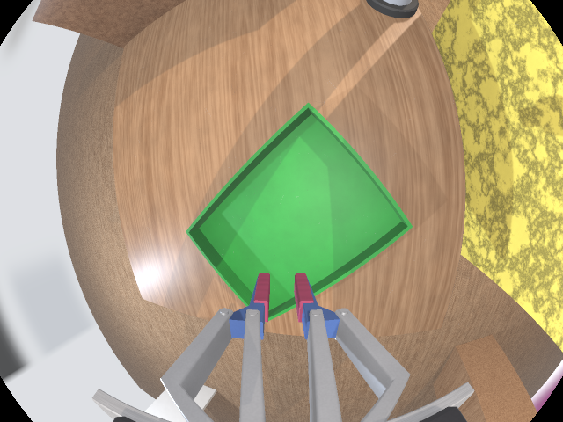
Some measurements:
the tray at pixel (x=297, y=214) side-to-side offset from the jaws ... 1.0 inches right.
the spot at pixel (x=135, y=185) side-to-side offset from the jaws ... 12.6 inches left.
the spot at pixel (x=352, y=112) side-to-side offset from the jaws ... 3.7 inches right.
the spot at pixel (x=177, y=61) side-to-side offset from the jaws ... 8.1 inches left.
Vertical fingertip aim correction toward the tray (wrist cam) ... Up.
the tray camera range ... 10.9 inches.
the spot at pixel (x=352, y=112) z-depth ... 9.2 inches.
